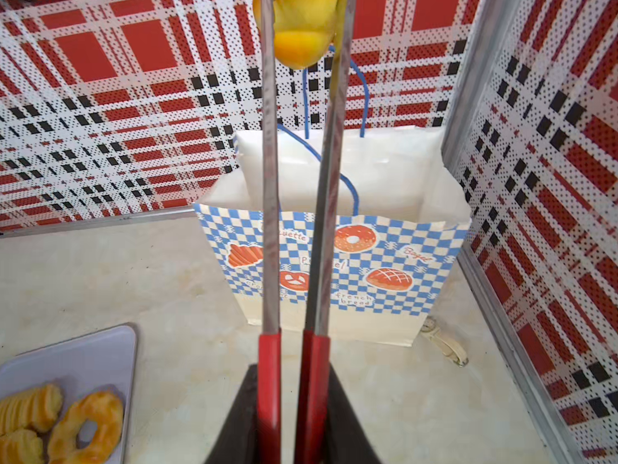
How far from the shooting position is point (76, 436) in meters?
0.40

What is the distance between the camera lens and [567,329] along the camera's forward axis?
0.41 metres

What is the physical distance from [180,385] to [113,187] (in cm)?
49.8

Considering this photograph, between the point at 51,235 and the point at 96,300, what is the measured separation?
0.28 metres

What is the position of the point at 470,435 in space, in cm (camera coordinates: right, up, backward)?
(21.2, -25.2, -38.9)

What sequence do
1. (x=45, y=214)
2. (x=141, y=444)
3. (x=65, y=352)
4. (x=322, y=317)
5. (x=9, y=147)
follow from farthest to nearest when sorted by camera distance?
(x=45, y=214), (x=9, y=147), (x=65, y=352), (x=141, y=444), (x=322, y=317)

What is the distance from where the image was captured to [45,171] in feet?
2.00

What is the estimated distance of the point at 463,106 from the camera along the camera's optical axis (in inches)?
21.55

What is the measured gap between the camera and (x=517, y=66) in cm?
44.3

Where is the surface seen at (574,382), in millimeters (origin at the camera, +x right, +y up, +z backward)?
(362, -193, -411)

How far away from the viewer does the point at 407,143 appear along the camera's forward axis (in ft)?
1.15

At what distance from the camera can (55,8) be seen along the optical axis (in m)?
0.40

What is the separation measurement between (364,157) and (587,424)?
17.39 inches

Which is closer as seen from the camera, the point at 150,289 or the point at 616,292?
the point at 616,292

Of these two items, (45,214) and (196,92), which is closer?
(196,92)

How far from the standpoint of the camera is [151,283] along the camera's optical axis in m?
0.56

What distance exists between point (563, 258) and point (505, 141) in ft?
0.64
